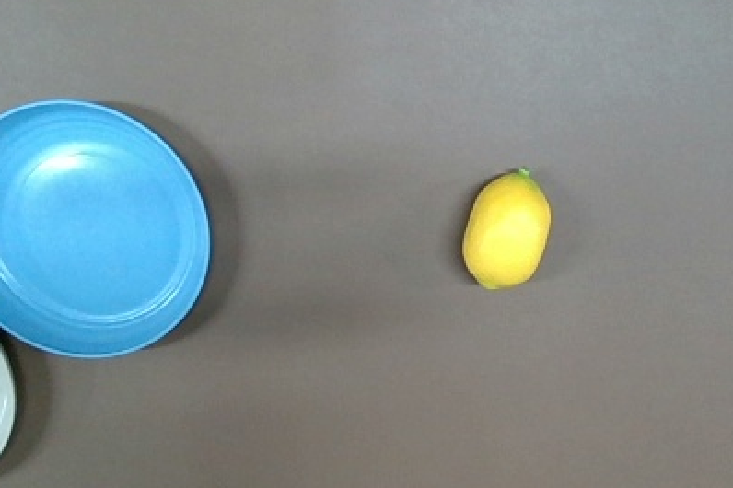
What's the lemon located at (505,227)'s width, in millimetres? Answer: Somewhere near 60 mm.
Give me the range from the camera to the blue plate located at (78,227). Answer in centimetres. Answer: It's about 55.2 cm away.
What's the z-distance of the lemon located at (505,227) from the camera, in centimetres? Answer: The depth is 50.1 cm.
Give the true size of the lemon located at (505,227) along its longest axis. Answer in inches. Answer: Roughly 3.6 in.
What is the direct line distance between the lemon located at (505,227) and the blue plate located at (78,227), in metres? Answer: The distance is about 0.333 m.
